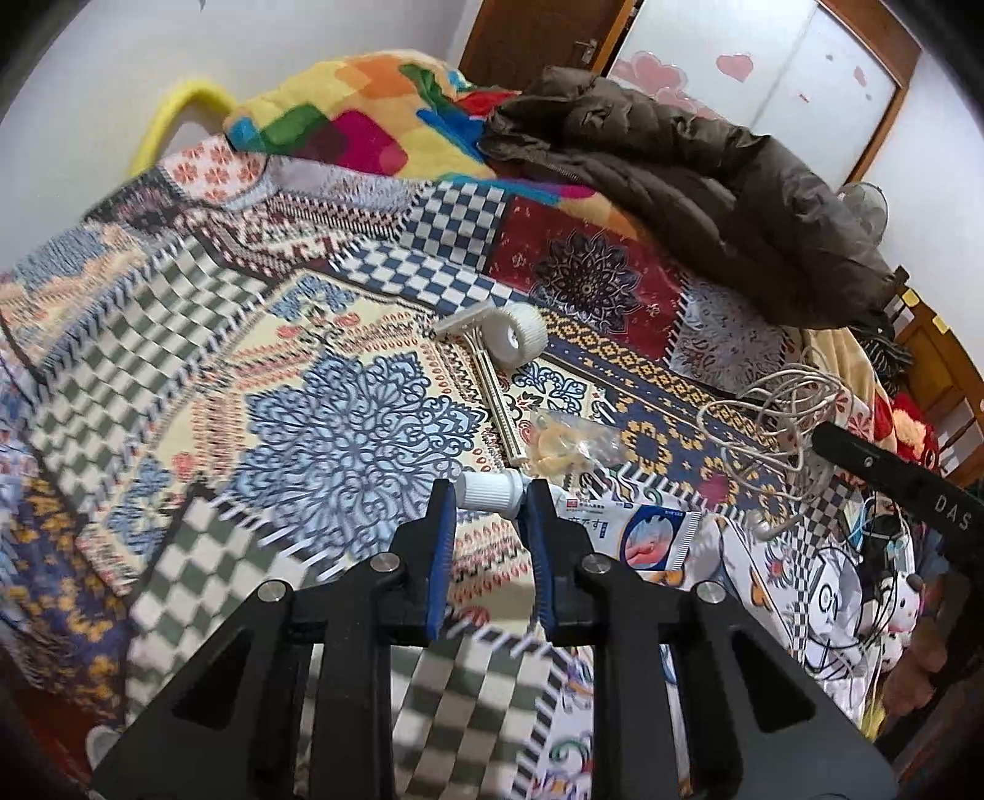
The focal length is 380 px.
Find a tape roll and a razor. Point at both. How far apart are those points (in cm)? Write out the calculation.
Tape roll: pixel (516, 335), depth: about 21.8 cm
Razor: pixel (492, 381), depth: about 22.1 cm
Offset in the image plane: about 3.0 cm
Depth offset = 22.1 - 21.8 = 0.3 cm
Total distance = sqrt(offset in the image plane^2 + depth offset^2) = sqrt(3.0^2 + 0.3^2) = 3.0 cm
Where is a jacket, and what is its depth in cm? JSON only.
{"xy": [706, 191], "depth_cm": 29.8}
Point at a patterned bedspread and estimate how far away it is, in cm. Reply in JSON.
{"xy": [344, 424], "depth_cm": 18.6}
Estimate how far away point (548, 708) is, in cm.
12.7
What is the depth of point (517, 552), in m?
0.172
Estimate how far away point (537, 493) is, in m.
0.111
